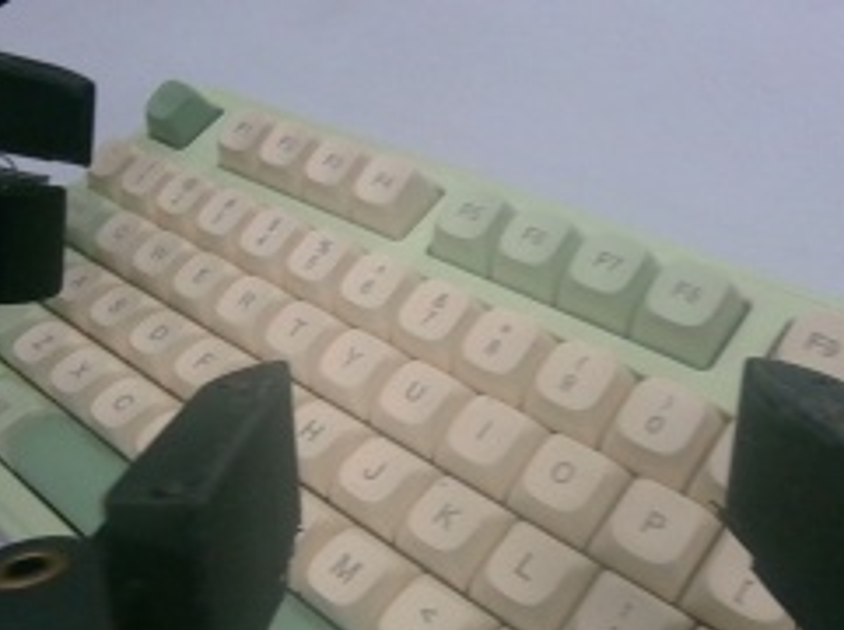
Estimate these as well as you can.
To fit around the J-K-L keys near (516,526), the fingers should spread 1.7 cm.
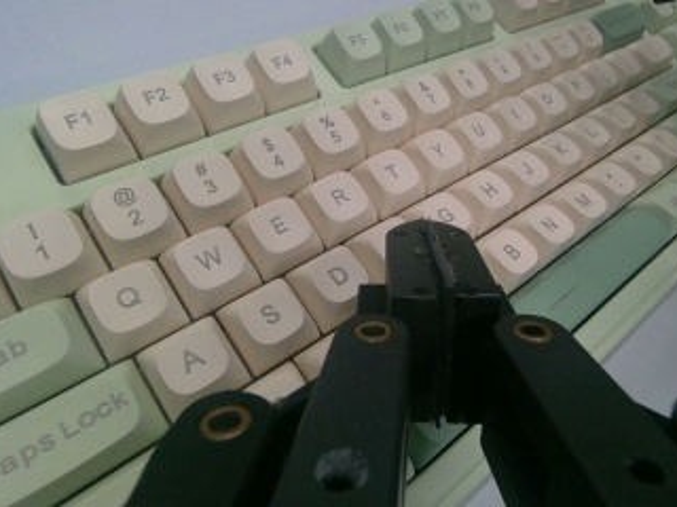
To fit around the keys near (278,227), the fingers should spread 1.6 cm.
